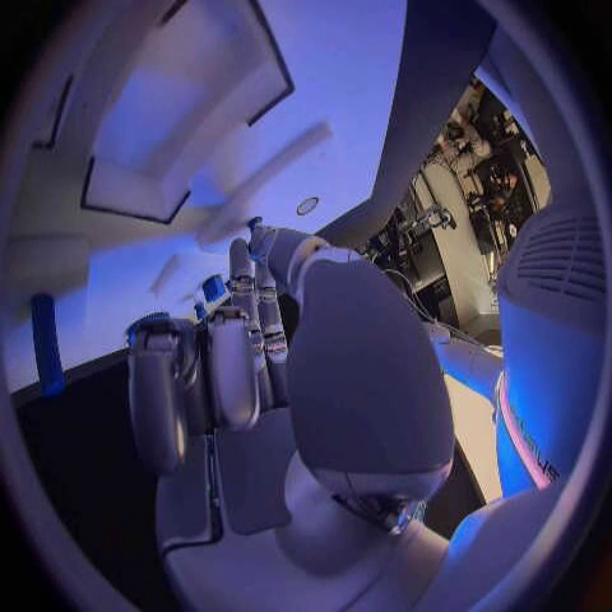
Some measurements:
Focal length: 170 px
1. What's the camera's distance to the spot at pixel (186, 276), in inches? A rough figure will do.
6 in
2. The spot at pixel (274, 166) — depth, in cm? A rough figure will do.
9 cm
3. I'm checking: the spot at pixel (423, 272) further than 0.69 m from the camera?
yes
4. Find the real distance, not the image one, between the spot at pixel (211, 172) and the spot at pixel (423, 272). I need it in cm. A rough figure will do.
165 cm
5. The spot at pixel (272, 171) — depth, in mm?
91 mm
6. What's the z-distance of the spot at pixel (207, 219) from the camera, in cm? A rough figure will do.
10 cm
